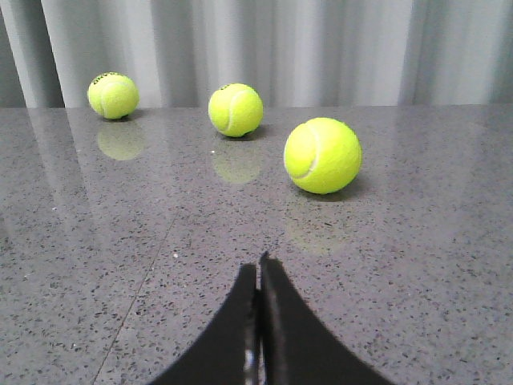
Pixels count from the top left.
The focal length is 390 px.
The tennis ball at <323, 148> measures 6 cm across.
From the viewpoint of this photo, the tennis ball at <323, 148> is 31 cm away.
